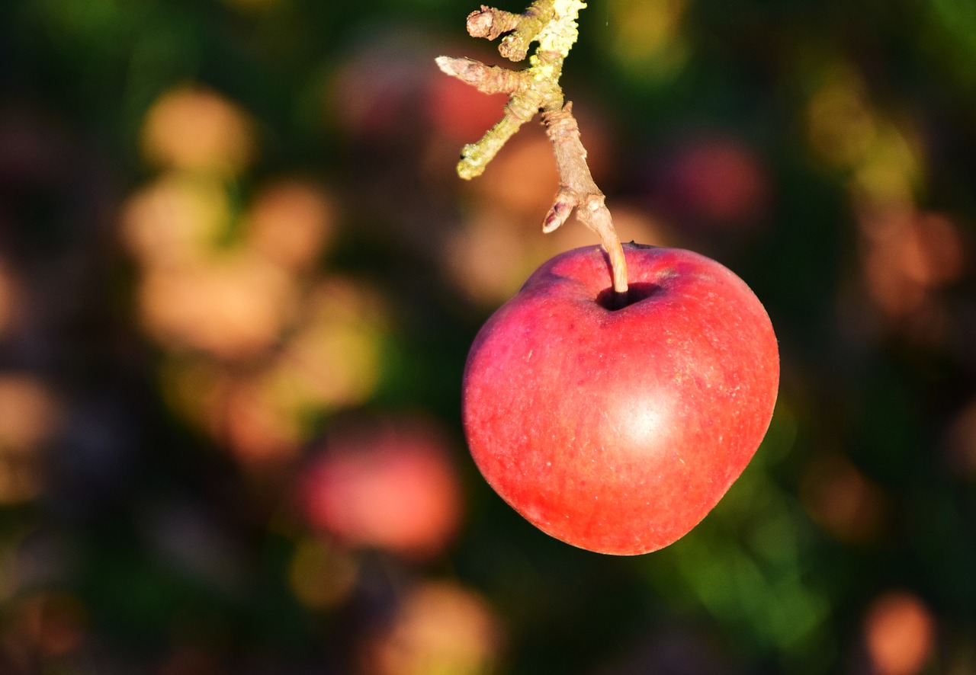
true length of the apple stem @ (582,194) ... 0.04 m
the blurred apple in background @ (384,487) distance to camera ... 0.65 m
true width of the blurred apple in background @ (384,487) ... 0.07 m
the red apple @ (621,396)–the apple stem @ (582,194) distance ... 0.04 m
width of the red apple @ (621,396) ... 0.07 m
